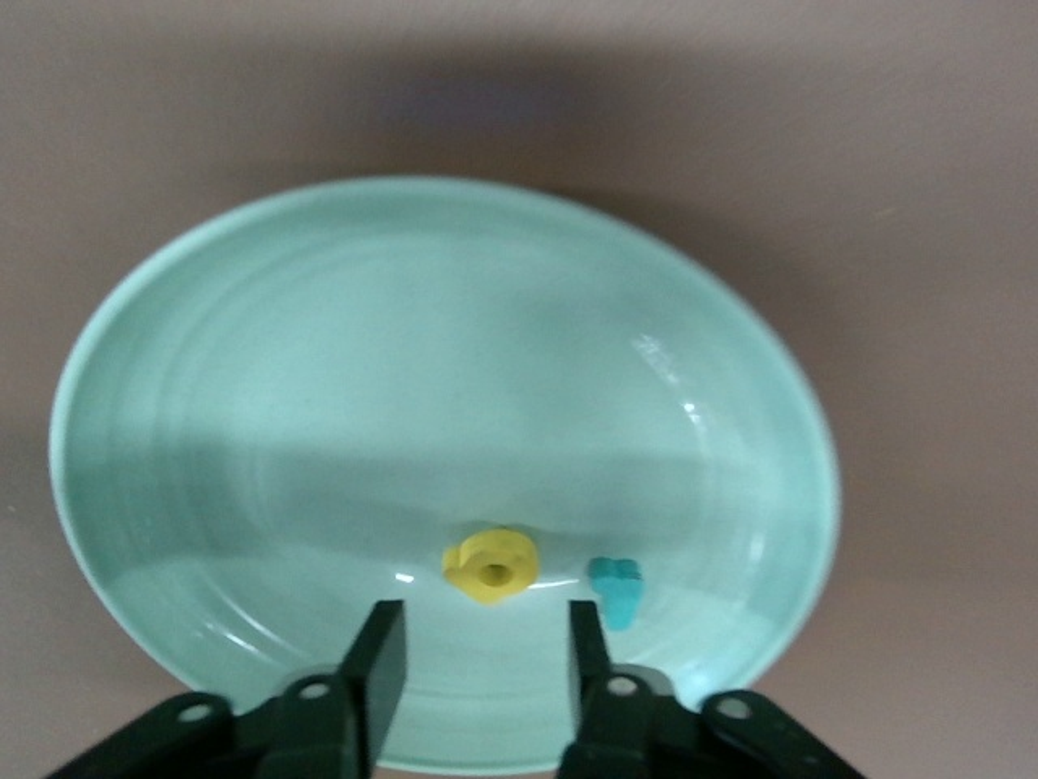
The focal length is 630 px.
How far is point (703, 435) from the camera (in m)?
0.163
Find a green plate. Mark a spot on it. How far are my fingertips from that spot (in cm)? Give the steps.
Where the fingertips would meet: pixel (484, 634), depth ≈ 16.4 cm
Green plate: pixel (245, 372), depth ≈ 15.8 cm
Ahead = object depth - fingertip depth = 15.8 - 16.4 = -0.6 cm
Right of the fingertips ≈ -6.0 cm
Down from the fingertips ≈ -6.8 cm
Straight-line distance = √(ahead² + right² + down²) = √((-0.6)² + (-6.0)² + (-6.8)²) = 9.1 cm
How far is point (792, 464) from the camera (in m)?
0.153
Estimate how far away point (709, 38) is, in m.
0.126
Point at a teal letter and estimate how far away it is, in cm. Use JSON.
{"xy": [615, 589], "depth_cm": 18.8}
